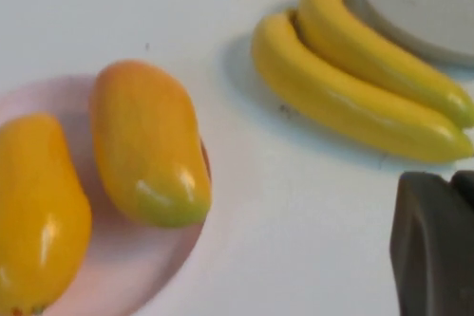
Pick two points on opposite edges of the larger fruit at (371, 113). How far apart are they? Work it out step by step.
Actual span: about 15.9 cm
Edge pixels: (254, 31), (440, 162)
Span in the image = sqrt((440 - 254)^2 + (162 - 31)^2) = 228 px
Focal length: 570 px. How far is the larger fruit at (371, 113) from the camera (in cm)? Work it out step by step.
Distance from the camera = focal length * actual span / span in the image = 570 * 15.9 / 228 = 39.8 cm
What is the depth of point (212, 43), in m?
0.467
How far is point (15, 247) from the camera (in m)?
0.285
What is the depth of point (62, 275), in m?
0.293
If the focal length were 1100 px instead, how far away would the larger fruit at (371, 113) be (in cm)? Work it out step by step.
Distance from the camera = focal length * actual span / span in the image = 1100 * 15.9 / 228 = 76.7 cm
